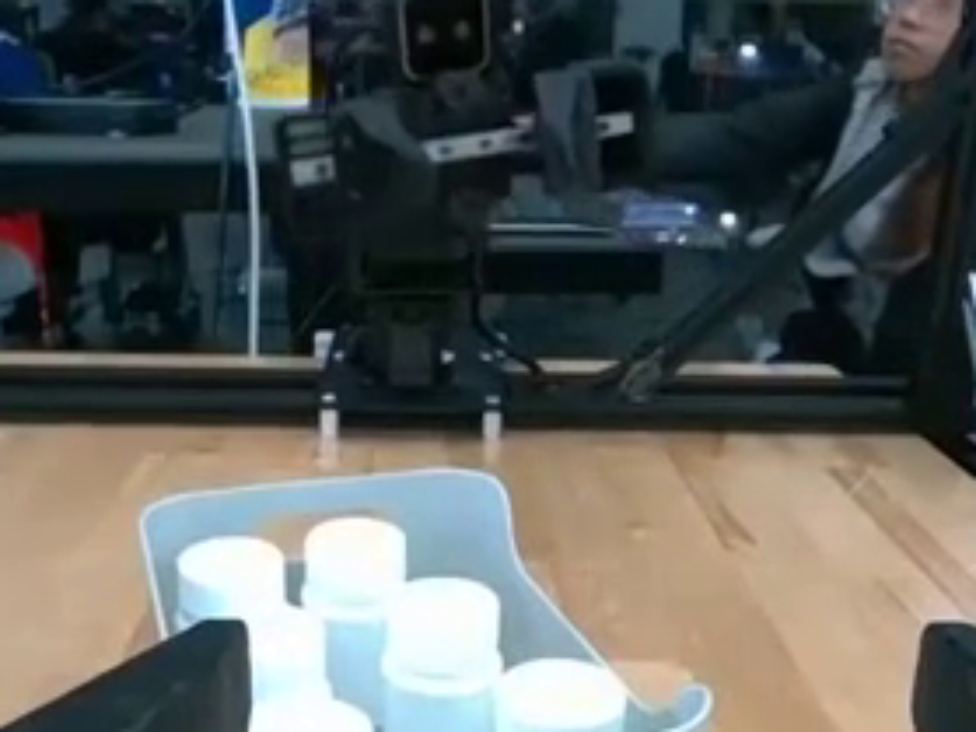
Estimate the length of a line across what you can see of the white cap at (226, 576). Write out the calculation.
Real size ≈ 3.4 cm
Opposite edges: (181, 581), (282, 572)
Apparent size = √((282 − 181)² + (581 − 572)²) = 101 px
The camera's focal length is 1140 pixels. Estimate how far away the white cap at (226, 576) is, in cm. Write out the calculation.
Depth = focal length × real size / apparent size = 1140 × 3.4 / 101 = 38.4 cm
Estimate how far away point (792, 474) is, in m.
0.708
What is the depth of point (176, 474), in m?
0.674
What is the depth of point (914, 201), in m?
0.771
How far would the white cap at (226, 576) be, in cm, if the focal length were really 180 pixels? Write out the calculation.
Depth = focal length × real size / apparent size = 180 × 3.4 / 101 = 6.1 cm
